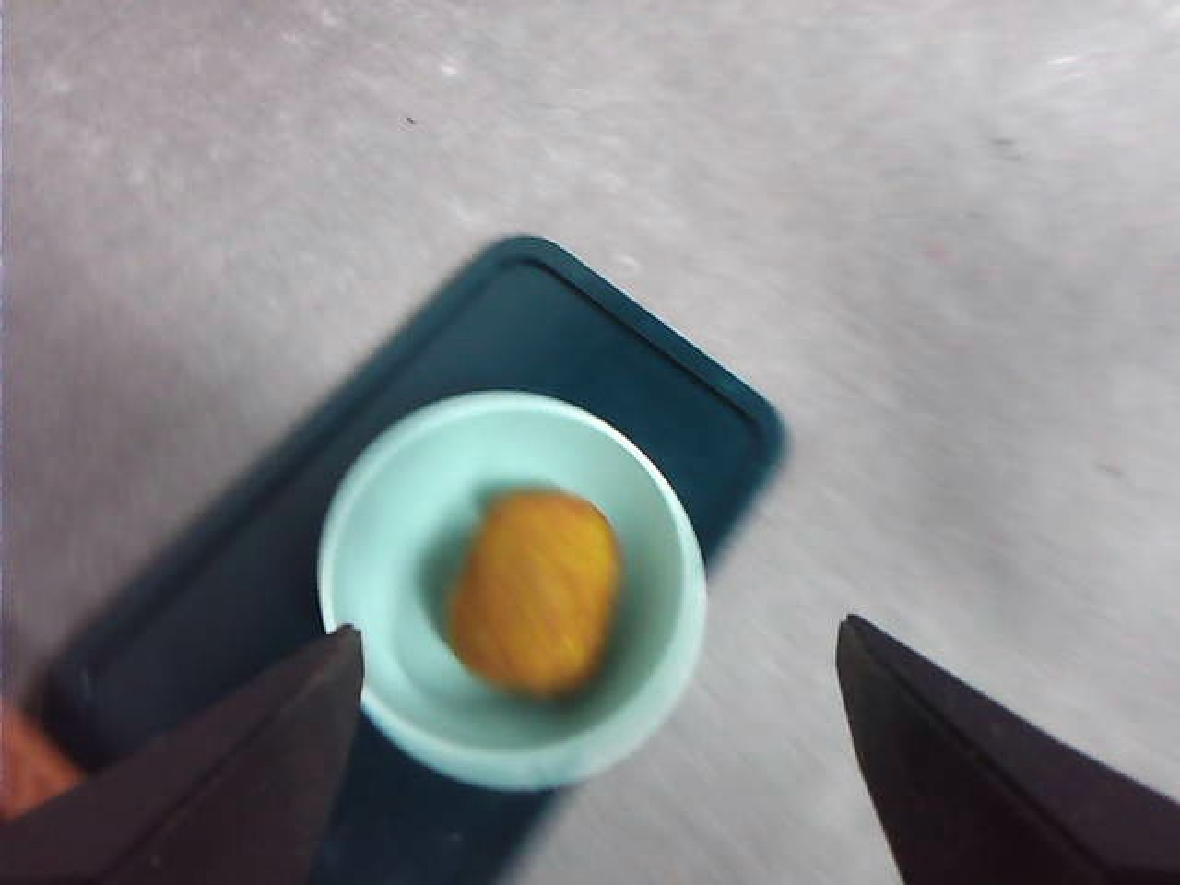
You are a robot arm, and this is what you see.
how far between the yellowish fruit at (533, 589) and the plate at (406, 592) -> 58 millimeters.
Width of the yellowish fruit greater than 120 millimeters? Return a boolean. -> False
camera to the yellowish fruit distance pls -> 288 millimeters.
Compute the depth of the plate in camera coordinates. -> 317 millimeters.
